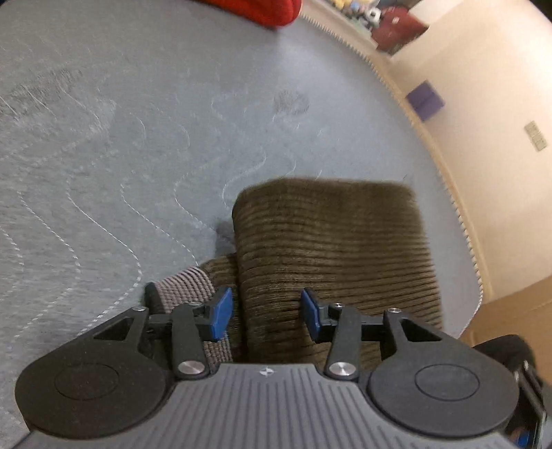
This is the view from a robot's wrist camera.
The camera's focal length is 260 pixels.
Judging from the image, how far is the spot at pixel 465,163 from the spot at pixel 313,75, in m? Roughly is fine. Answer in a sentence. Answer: My estimate is 1.27 metres.
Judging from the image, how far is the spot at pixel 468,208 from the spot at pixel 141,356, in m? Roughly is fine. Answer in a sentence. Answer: My estimate is 1.72 metres.
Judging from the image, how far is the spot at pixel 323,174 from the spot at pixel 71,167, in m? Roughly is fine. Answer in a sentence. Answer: My estimate is 0.35 metres.
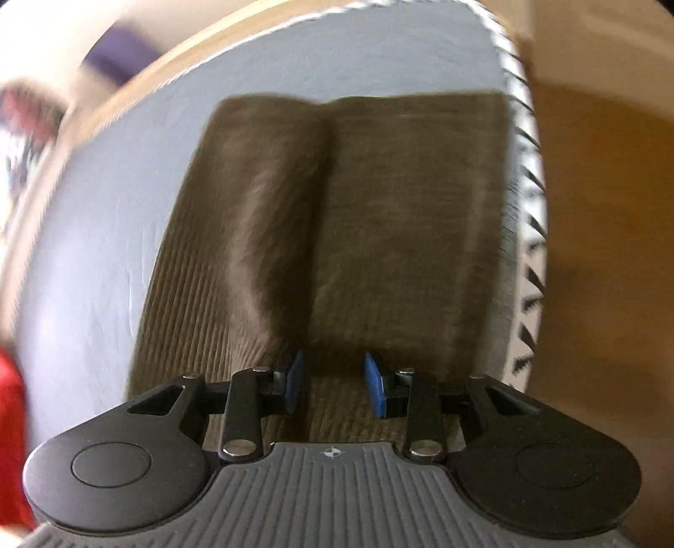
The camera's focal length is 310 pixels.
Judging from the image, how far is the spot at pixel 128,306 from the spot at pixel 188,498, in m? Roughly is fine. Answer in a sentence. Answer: My estimate is 0.39 metres.
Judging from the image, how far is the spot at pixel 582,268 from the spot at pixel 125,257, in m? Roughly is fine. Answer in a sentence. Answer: My estimate is 0.51 metres.
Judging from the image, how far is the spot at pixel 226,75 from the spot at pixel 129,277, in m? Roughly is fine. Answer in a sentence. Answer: My estimate is 0.35 metres.
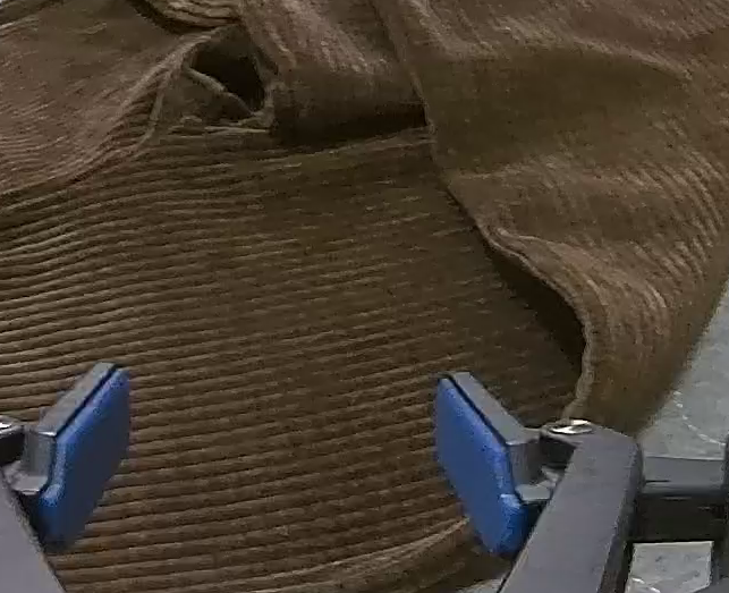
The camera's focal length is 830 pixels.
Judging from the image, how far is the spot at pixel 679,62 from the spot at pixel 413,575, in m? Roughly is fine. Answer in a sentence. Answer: My estimate is 0.32 metres.
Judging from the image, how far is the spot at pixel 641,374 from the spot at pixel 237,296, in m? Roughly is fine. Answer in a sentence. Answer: My estimate is 0.17 metres.
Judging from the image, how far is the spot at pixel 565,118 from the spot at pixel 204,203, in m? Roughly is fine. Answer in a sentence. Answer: My estimate is 0.19 metres.
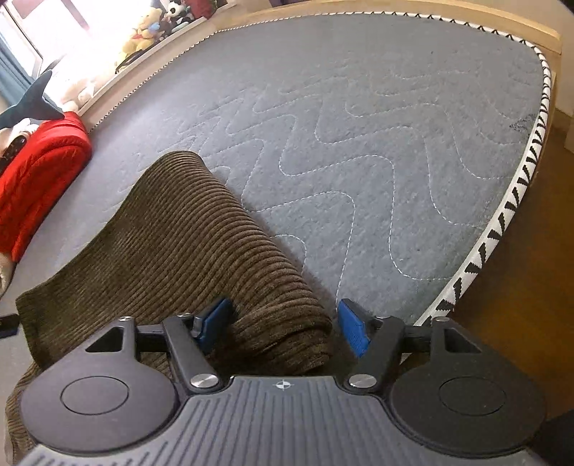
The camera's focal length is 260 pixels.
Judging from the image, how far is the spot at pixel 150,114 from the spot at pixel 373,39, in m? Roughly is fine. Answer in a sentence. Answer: My estimate is 0.66 metres.
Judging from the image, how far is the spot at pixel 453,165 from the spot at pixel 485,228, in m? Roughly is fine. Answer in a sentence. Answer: My estimate is 0.07 metres.
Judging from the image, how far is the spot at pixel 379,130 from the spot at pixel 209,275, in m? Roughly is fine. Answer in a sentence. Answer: My estimate is 0.23 metres.
